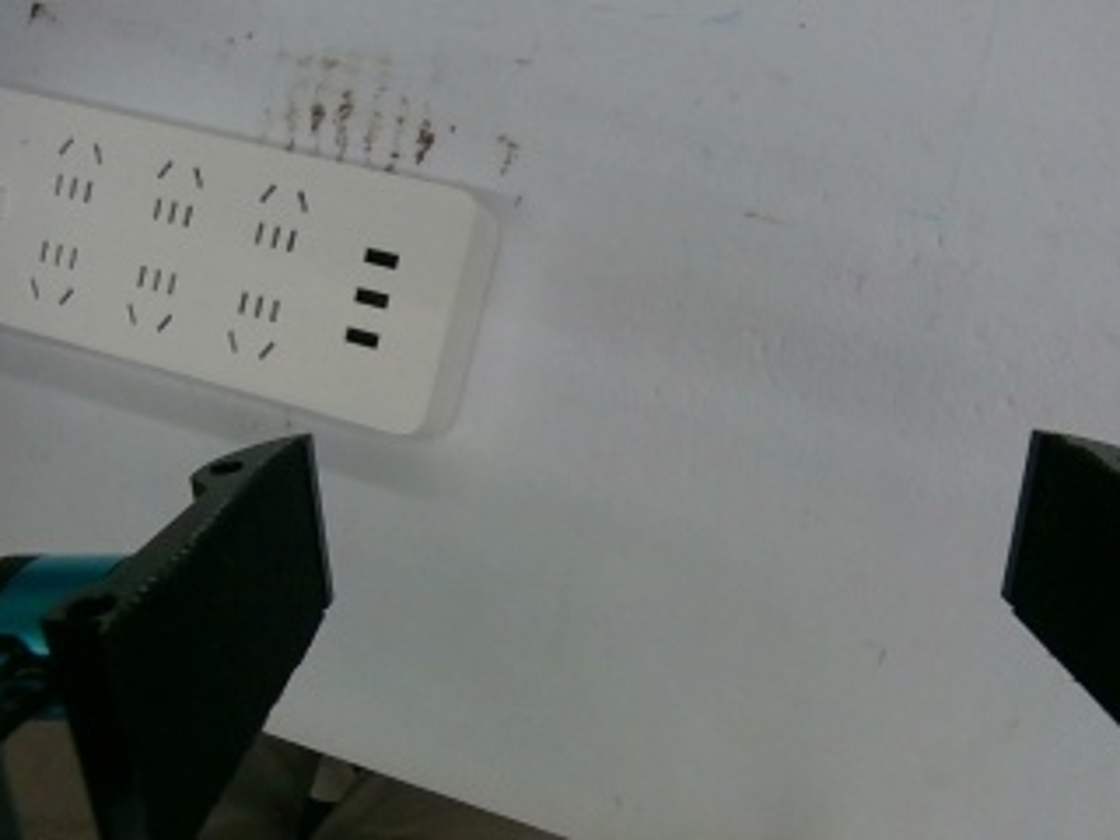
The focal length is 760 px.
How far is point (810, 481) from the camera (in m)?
0.264
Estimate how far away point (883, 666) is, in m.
0.260
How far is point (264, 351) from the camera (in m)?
0.266
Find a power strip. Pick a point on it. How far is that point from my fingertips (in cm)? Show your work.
Where the fingertips would meet: pixel (644, 463), depth ≈ 11.2 cm
Power strip: pixel (253, 267), depth ≈ 26.6 cm
Ahead = object depth − fingertip depth = 26.6 − 11.2 = 15.4 cm
Right of the fingertips ≈ -12.5 cm
Down from the fingertips ≈ -5.9 cm
Straight-line distance = √(ahead² + right² + down²) = √(15.4² + (-12.5)² + (-5.9)²) = 20.7 cm
